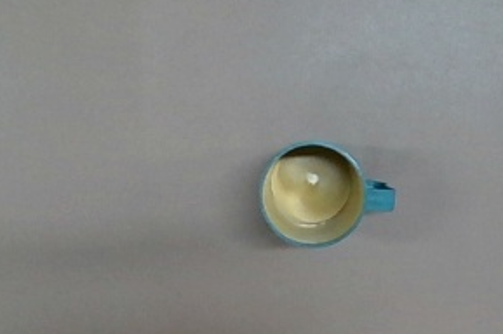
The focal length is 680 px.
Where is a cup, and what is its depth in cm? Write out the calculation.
Location: (312, 195)
Opposite edges: (292, 144), (347, 235)
Size in pixels = √((347 − 292)² + (235 − 144)²) = 106 px
Real size ≈ 9.1 cm
Distance from the camera = focal length × real size ÷ size in pixels = 680 × 9.1 ÷ 106 = 58.4 cm
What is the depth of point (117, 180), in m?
0.609
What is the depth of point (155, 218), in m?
0.616
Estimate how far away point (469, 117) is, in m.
0.592
